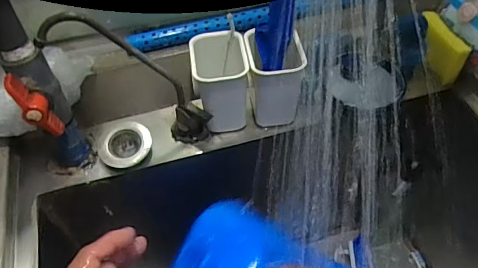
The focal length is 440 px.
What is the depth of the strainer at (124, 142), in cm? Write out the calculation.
Edges: (97, 144), (152, 144)
Physical size: about 7.8 cm
Apparent size = 152 - 97 = 55 px
Distance = focal length * physical size / apparent size = 440 * 7.8 / 55 = 62.4 cm
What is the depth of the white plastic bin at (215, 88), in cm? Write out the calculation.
Edges: (215, 31), (229, 131)
Physical size: about 14.0 cm
Apparent size = sqrt((229 - 215)^2 + (131 - 31)^2) = 101 px
Distance = focal length * physical size / apparent size = 440 * 14.0 / 101 = 61.0 cm
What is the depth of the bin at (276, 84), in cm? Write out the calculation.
Edges: (254, 28), (266, 127)
Physical size: about 13.9 cm
Apparent size = sqrt((266 - 254)^2 + (127 - 28)^2) = 100 px
Distance = focal length * physical size / apparent size = 440 * 13.9 / 100 = 61.2 cm
